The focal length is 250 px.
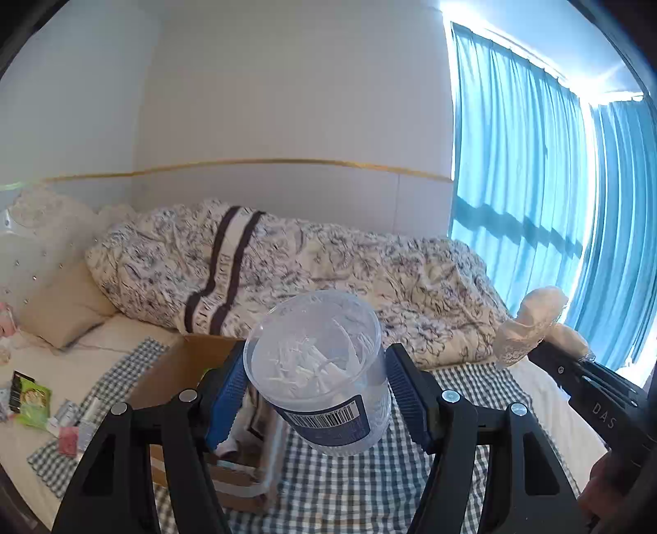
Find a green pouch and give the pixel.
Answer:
(35, 401)

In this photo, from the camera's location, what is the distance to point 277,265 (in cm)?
87.0

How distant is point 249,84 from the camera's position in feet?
3.636

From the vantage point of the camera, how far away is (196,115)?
3.859 ft

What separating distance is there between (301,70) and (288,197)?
792mm

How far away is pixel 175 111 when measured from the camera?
1.161 m

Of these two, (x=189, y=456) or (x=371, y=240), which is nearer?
(x=189, y=456)

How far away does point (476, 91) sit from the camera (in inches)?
39.94

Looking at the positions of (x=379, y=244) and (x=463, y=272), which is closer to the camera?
(x=463, y=272)

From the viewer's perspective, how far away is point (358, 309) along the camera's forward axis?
0.116 m

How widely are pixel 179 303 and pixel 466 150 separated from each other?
5.371 feet

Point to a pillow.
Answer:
(62, 304)

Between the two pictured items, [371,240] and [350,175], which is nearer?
[371,240]

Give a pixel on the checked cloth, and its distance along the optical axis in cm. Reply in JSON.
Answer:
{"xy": [472, 394], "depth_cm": 48.4}

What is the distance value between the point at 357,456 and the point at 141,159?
1.938 meters

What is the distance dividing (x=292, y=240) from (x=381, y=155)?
739mm

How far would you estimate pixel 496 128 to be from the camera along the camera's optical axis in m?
1.097

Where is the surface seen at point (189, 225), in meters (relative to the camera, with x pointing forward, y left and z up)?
(0.883, 0.505, 0.219)

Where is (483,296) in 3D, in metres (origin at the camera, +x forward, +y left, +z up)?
(0.712, -0.549, -0.048)

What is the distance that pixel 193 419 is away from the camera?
0.215 ft

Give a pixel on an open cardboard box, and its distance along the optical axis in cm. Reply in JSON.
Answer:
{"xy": [181, 366], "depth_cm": 43.5}

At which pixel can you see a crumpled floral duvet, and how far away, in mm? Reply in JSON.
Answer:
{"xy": [329, 271], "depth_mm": 863}
